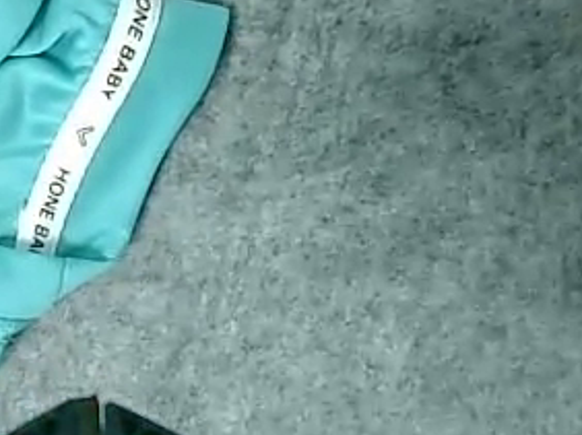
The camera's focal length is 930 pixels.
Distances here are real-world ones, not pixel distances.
est. distance pixel (x=225, y=128) to pixel (x=558, y=229) - 84 millimetres
est. distance pixel (x=230, y=108) to pixel (x=238, y=219) - 28 millimetres
est. distance pixel (x=234, y=316) to pixel (x=102, y=295) - 34 millimetres
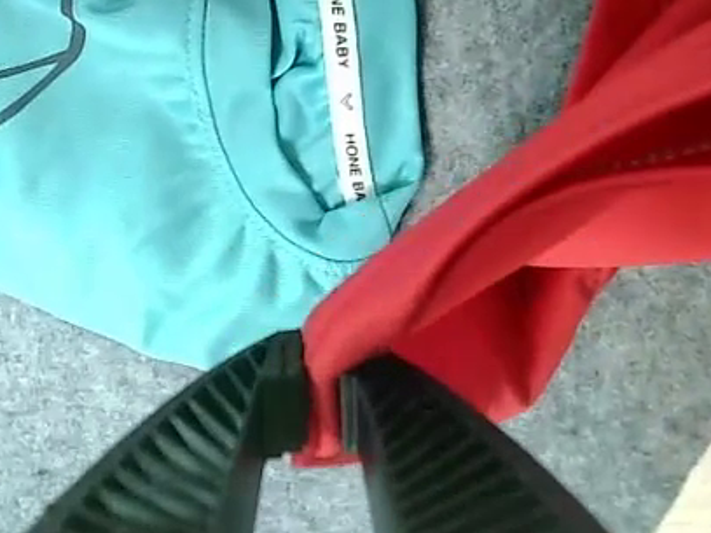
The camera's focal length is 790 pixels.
est. distance the teal shirt at (x=158, y=180) to pixel (x=18, y=200) - 46 millimetres
est. distance pixel (x=308, y=360) to pixel (x=619, y=444) - 146 millimetres
est. distance pixel (x=350, y=231) to pixel (x=533, y=109) - 65 millimetres
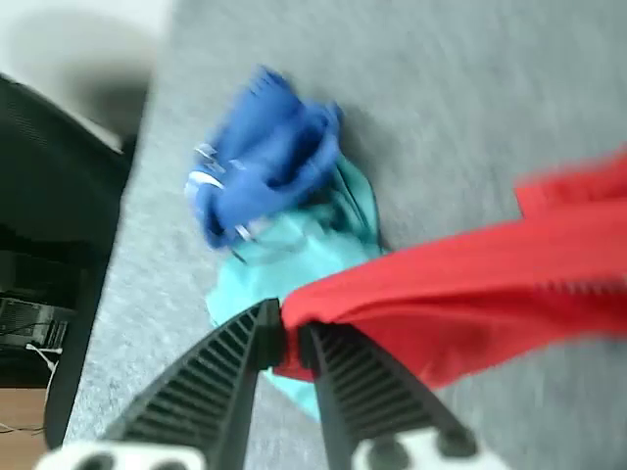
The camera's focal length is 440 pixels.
est. distance the blue shirt at (x=259, y=162) to the teal shirt at (x=313, y=245) - 76 millimetres
est. distance pixel (x=458, y=436) to pixel (x=186, y=191) - 426 millimetres
est. distance pixel (x=177, y=147) to pixel (x=249, y=371) - 428 millimetres
